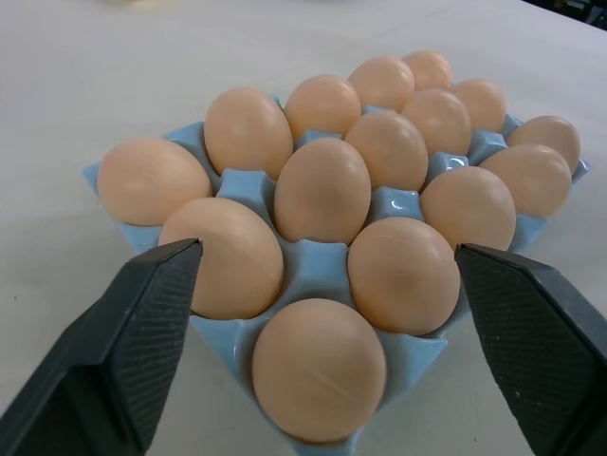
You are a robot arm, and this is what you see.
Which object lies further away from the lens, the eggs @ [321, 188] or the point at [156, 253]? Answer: Ranking the eggs @ [321, 188] and the point at [156, 253] by depth, the farther comes out as the eggs @ [321, 188].
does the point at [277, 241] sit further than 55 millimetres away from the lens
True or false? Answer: true
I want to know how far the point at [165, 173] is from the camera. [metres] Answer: The camera sees the point at [165, 173] at a depth of 0.132 metres.
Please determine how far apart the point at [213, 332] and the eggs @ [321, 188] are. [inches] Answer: The point at [213, 332] and the eggs @ [321, 188] are 2.4 inches apart.
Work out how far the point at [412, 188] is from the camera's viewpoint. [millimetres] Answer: The camera is separated from the point at [412, 188] by 160 millimetres.
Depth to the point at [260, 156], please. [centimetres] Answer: The estimated depth of the point at [260, 156] from the camera is 15.5 centimetres.
